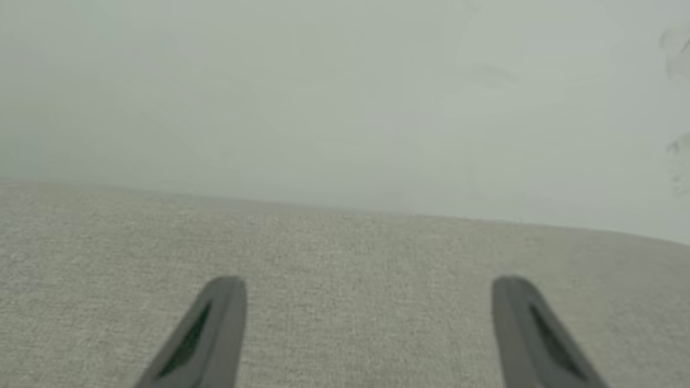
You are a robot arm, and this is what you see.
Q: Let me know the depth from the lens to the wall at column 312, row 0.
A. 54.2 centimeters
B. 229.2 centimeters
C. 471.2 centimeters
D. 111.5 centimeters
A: A
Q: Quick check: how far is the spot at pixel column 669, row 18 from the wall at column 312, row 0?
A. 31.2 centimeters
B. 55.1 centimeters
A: A
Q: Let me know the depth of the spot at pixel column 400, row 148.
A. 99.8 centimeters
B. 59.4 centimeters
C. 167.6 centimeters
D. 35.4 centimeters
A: B
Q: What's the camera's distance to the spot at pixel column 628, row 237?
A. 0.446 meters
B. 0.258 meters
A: A
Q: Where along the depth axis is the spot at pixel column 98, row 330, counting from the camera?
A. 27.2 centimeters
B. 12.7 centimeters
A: A
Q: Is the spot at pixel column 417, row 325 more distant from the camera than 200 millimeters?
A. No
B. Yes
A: B
